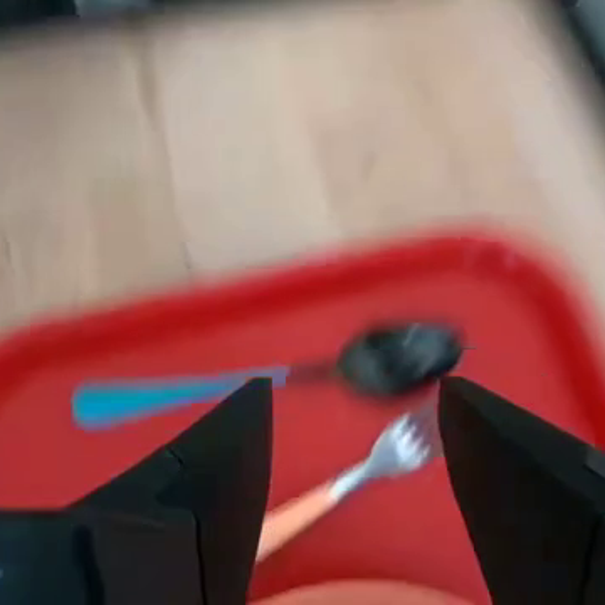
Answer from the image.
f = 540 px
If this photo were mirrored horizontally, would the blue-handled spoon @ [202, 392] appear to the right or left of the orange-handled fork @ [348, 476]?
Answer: Right.
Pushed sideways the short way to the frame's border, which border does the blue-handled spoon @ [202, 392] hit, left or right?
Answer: Left.
